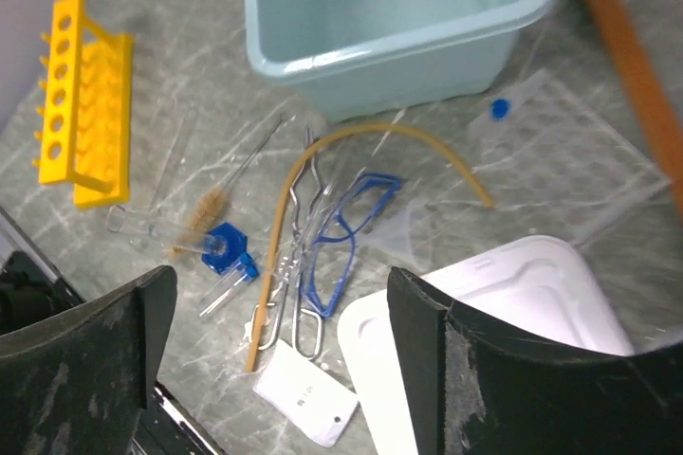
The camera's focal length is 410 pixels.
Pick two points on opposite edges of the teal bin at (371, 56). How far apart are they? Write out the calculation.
Real size ≈ 21.0 cm
Edge pixels: (249, 60), (506, 60)
Apparent size = 506 - 249 = 257 px
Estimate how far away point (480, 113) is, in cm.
39.0
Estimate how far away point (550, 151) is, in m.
0.364
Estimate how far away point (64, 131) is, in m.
0.441
